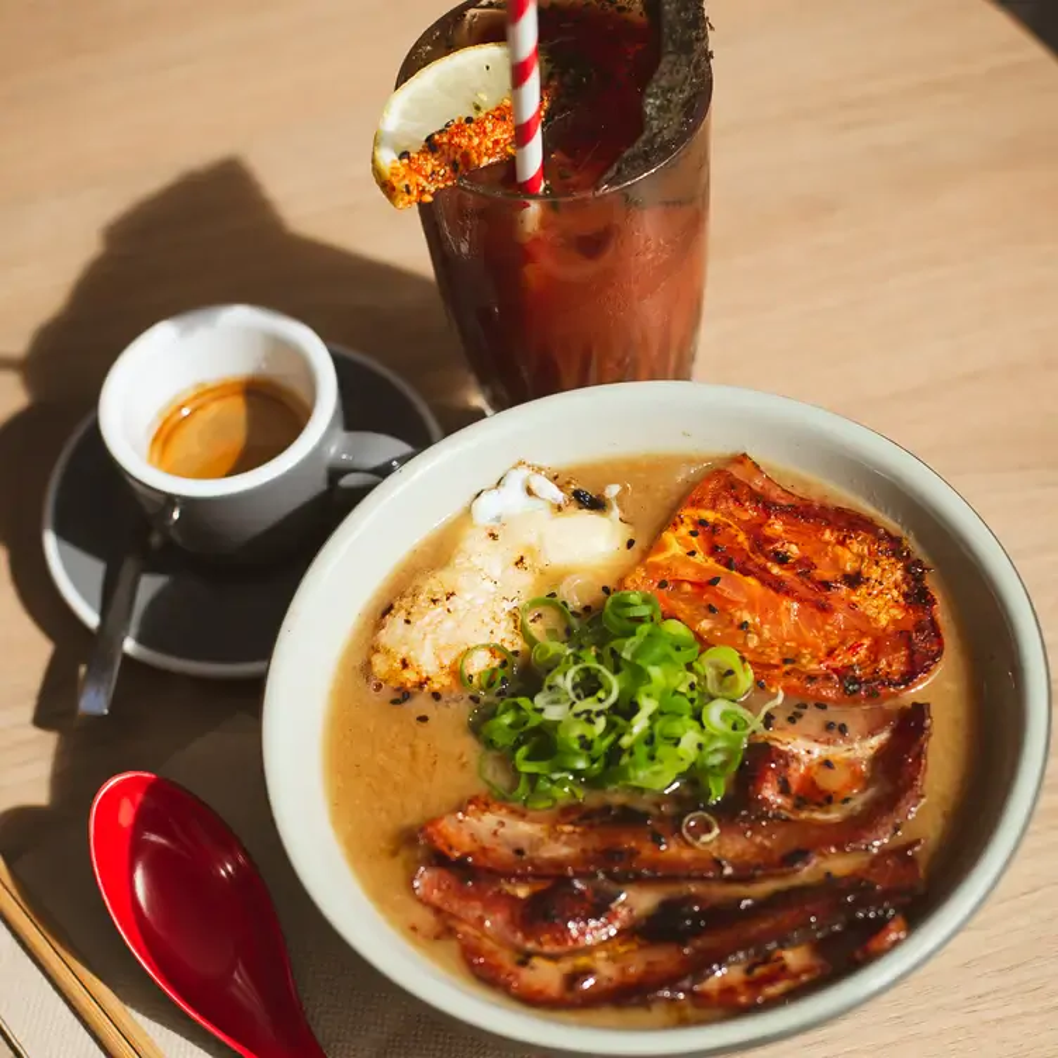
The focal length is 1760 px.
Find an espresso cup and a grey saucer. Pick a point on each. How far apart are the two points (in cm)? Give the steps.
Espresso cup: pixel (265, 486), depth ≈ 50.0 cm
Grey saucer: pixel (179, 581), depth ≈ 53.3 cm
Gap in the image plane ≈ 4.2 cm
Depth gap = 53.3 - 50.0 = 3.3 cm
Total distance = sqrt(gap in the image plane^2 + depth gap^2) = sqrt(4.2^2 + 3.3^2) = 5.3 cm
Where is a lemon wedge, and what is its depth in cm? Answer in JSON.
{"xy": [445, 124], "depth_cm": 46.5}
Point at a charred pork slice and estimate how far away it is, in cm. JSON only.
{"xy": [666, 842], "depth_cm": 42.4}
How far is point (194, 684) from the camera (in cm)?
51.6
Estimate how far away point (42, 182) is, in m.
0.650
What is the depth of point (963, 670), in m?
0.446
